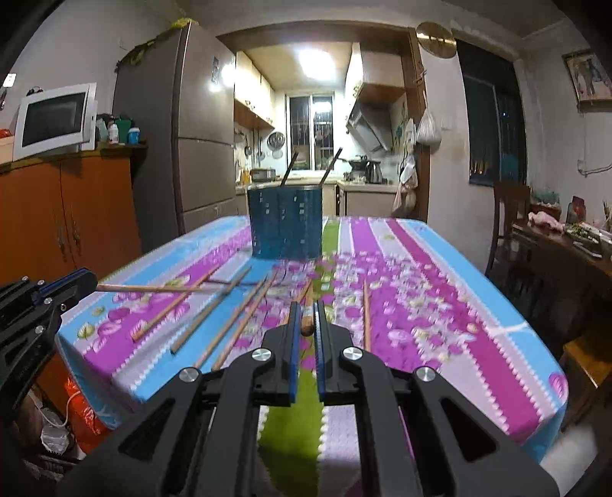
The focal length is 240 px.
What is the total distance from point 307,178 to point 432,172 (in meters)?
2.201

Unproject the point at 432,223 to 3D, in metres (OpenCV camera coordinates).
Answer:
(0.895, -0.210, 1.514)

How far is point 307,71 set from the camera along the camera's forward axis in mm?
2464

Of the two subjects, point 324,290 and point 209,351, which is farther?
point 324,290

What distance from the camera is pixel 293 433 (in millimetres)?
138

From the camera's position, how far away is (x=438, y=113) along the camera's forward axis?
1.251 m

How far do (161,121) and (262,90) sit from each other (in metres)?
2.301

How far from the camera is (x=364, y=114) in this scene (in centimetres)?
210.3

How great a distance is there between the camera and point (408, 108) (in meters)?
1.474

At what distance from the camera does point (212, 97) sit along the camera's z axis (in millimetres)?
1026

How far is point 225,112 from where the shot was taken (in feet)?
3.940

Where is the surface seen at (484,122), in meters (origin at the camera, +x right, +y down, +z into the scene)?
(1.432, -1.060, 1.271)

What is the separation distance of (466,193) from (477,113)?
0.710 m

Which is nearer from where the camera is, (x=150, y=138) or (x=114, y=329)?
(x=114, y=329)

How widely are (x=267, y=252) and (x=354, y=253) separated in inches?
7.10

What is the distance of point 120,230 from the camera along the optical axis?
81.8cm

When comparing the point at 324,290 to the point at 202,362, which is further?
the point at 324,290
